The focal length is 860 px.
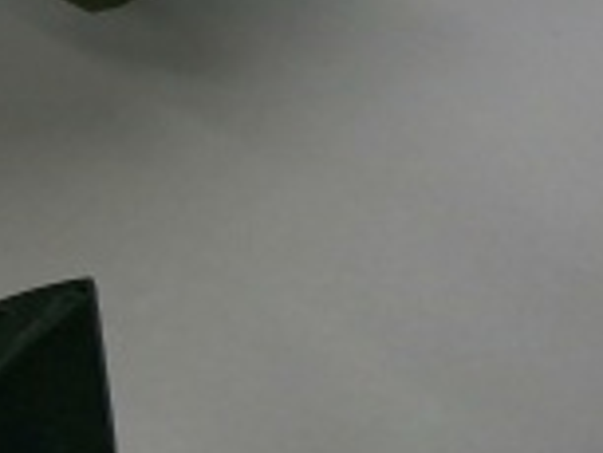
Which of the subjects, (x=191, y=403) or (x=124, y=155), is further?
(x=124, y=155)

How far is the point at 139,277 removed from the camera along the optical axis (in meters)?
0.180

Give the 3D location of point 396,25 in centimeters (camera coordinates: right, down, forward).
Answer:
(2.7, -5.6, 23.9)

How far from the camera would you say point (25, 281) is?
0.598ft

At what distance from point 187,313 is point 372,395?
42 mm

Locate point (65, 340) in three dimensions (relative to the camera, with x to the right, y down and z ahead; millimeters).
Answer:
(-22, 11, 86)

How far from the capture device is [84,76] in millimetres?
233

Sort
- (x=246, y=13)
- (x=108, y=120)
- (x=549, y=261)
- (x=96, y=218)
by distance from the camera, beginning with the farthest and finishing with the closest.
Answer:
1. (x=246, y=13)
2. (x=108, y=120)
3. (x=96, y=218)
4. (x=549, y=261)

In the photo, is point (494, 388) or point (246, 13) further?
point (246, 13)

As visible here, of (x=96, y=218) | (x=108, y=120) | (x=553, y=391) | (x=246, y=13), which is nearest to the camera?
(x=553, y=391)

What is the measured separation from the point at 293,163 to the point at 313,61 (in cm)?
4.1

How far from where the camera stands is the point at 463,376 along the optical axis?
0.155 meters

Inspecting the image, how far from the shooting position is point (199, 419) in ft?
0.507

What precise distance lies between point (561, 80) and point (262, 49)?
0.262 feet

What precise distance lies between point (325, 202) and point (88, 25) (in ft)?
0.329

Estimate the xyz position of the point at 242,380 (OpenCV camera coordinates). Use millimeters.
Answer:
(-10, 28, 159)

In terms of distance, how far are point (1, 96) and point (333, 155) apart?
8.8 centimetres

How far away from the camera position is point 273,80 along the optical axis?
224mm

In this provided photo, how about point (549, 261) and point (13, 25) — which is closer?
point (549, 261)

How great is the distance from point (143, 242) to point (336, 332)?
0.048 meters

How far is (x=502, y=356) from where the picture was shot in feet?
0.513

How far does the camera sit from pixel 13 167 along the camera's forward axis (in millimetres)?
209

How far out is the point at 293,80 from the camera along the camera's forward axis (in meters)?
0.224
